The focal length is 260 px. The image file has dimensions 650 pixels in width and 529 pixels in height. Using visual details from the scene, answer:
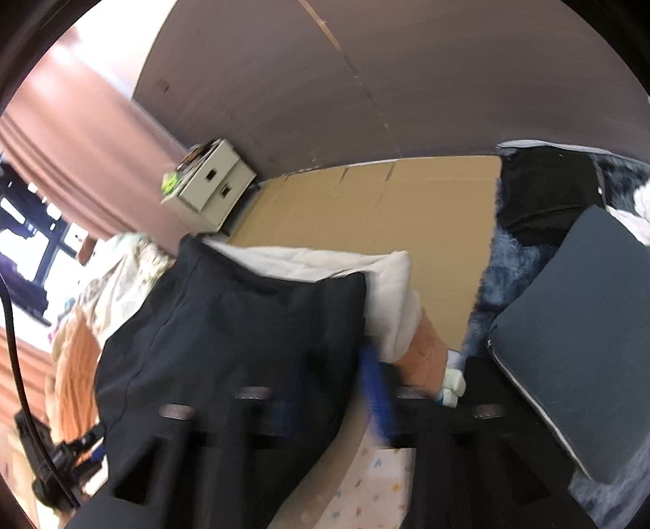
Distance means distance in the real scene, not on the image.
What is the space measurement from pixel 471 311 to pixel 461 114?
0.632 m

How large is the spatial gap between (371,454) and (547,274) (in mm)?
449

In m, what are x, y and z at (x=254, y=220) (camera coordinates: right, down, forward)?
(-0.386, -0.243, 1.350)

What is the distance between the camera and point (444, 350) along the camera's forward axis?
229 millimetres

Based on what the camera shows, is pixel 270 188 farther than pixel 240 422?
Yes

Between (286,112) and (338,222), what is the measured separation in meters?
0.583

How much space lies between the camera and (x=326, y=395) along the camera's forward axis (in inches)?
4.37

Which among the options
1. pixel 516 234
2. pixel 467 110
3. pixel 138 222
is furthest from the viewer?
pixel 138 222

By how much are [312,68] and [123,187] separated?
1302 mm

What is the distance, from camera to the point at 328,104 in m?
0.884

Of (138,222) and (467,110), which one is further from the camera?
(138,222)

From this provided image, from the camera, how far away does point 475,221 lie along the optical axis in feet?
2.050

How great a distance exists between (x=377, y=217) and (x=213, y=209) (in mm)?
968

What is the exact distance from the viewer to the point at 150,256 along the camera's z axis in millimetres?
593

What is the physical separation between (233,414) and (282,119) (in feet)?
4.058

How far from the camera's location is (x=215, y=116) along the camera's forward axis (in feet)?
3.779

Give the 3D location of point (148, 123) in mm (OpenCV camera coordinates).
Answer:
(-1199, -979, 1234)

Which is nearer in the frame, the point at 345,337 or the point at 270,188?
the point at 345,337

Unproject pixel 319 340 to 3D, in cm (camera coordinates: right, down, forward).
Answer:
(-0.3, 4.0, 13.0)

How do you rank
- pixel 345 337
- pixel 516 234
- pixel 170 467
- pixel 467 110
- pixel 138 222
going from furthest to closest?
pixel 138 222 → pixel 467 110 → pixel 516 234 → pixel 345 337 → pixel 170 467

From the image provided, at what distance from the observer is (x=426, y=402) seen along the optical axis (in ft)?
0.228

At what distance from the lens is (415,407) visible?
0.068 meters

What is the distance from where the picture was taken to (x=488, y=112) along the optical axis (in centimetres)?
58.4
